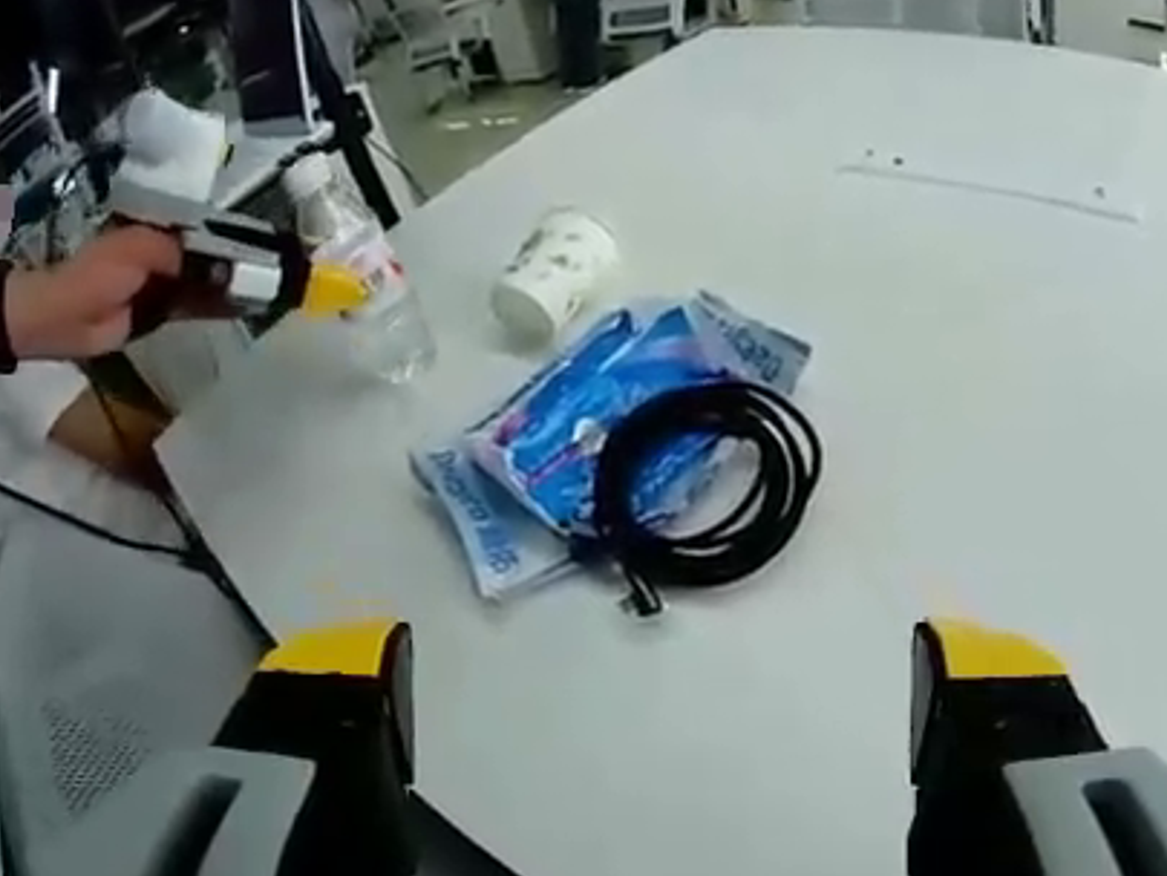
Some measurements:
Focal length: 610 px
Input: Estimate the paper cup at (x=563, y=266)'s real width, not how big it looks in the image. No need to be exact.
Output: Maybe 6 centimeters.
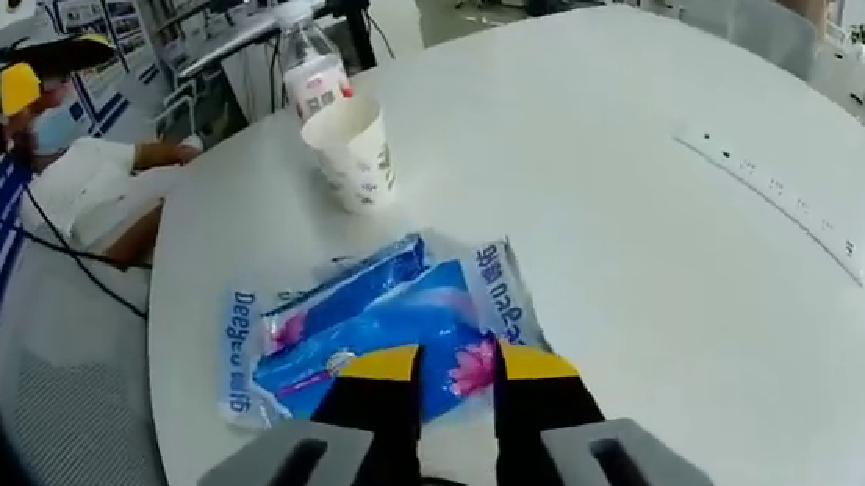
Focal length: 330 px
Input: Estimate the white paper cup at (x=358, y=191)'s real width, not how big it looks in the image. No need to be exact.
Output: Maybe 5 centimeters.
